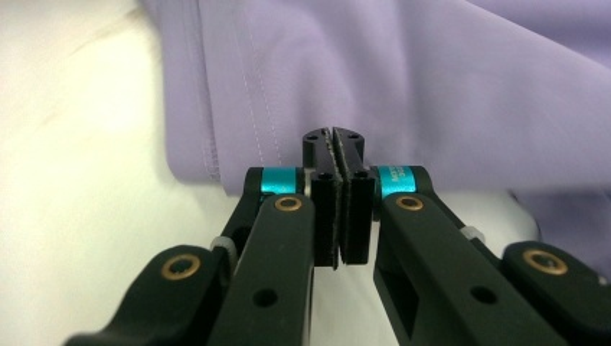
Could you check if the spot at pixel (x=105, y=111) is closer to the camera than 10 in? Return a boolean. True
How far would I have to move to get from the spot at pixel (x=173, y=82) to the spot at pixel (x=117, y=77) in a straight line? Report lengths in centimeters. Close to 3.0 cm.
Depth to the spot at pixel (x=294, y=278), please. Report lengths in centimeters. Somewhere near 5.4 cm.
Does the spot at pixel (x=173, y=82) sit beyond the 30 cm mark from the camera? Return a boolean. False
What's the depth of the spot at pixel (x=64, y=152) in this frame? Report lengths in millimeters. About 125 mm.
